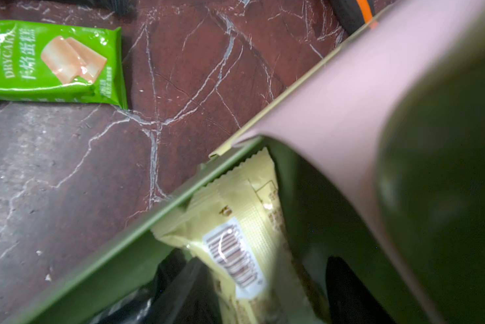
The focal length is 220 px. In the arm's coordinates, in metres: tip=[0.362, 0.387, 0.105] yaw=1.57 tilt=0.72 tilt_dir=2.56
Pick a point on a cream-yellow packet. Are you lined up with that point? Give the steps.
Cream-yellow packet: pixel (238, 238)
Spot straight below the gripper: (266, 269)
Error right in the image ≈ -0.016 m
Error up in the image ≈ 0.016 m
Image right, in the arm's axes = (cos(yaw), sin(yaw)) = (cos(1.57), sin(1.57)) = (0.001, 1.000)
Image up, in the arm's axes = (-sin(yaw), cos(yaw)) = (-1.000, 0.001)
Move = error right · image right + error up · image up = -0.016 · (0.001, 1.000) + 0.016 · (-1.000, 0.001) = (-0.016, -0.016) m
Goal = tip + move = (0.362, 0.387) + (-0.016, -0.016) = (0.346, 0.371) m
Length of the move = √((-0.016)² + (-0.016)²) = 0.023 m
Lined up (within 0.02 m)? 0.023 ≥ 0.02, so no
